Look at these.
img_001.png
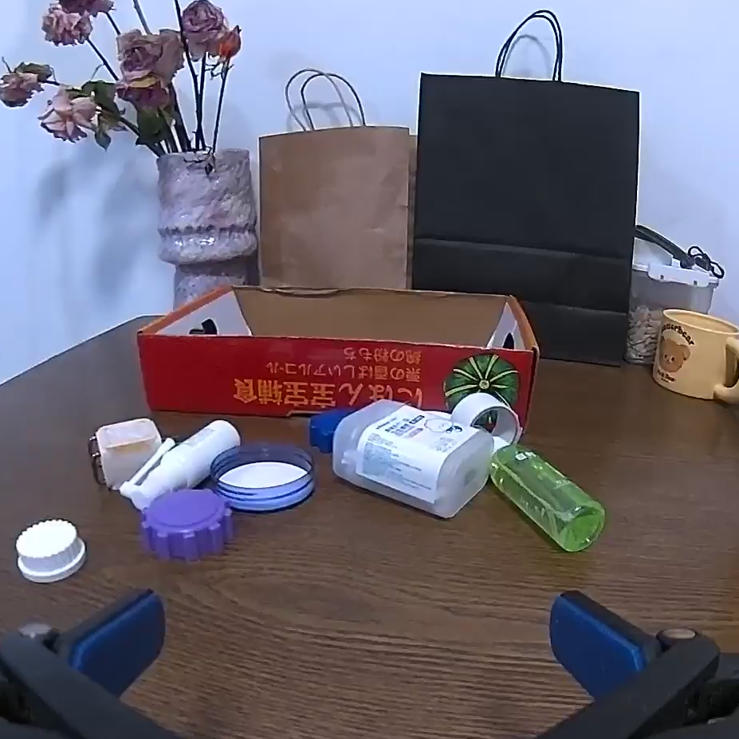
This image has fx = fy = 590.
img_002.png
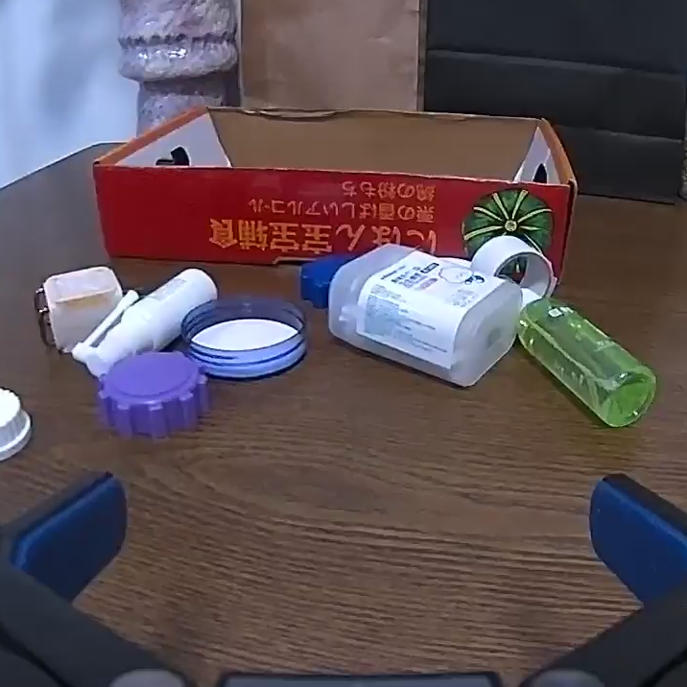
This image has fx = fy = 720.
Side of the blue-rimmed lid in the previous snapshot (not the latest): left.
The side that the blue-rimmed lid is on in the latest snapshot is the left.
